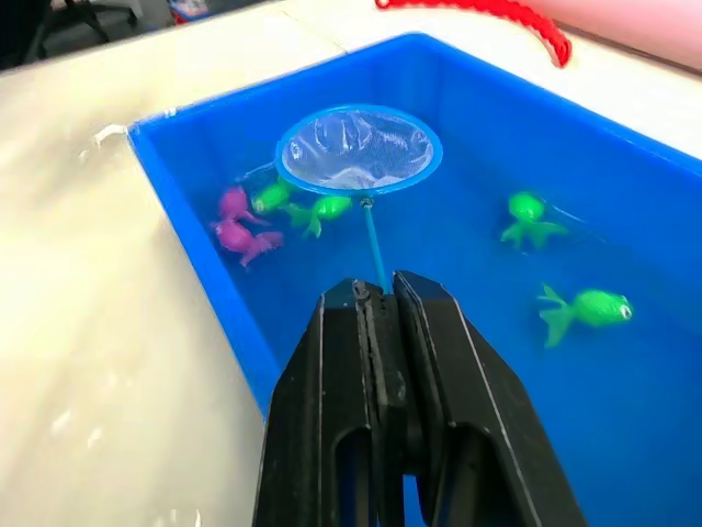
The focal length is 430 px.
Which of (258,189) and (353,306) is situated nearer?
(353,306)

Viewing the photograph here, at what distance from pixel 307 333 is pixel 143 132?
0.691 ft

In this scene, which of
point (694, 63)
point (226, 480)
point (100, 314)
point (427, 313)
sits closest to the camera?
point (427, 313)

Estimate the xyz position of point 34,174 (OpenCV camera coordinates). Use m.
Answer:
(-0.268, -0.072, 0.363)

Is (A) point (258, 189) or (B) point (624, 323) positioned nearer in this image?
(B) point (624, 323)

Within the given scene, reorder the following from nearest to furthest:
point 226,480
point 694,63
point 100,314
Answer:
point 226,480, point 100,314, point 694,63

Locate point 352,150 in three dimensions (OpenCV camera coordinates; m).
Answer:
(0.002, -0.051, 0.206)

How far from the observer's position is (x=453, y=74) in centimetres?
27.7

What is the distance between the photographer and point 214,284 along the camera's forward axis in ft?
0.556

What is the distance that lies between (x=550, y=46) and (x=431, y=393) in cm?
51.9

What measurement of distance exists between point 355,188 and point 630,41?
434 millimetres

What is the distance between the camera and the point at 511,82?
24.0 centimetres

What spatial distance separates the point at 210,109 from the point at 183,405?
162 millimetres

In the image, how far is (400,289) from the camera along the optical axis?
8.3cm

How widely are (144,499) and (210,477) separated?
28mm

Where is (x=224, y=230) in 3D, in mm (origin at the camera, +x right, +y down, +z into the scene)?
(-71, -16, 246)

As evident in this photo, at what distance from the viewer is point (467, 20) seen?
1.782 feet

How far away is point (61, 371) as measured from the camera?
224 mm

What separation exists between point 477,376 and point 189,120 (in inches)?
9.18

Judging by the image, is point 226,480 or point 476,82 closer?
point 226,480

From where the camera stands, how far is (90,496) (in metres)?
0.180

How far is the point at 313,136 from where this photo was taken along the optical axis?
210mm

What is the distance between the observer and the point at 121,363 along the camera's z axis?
224mm
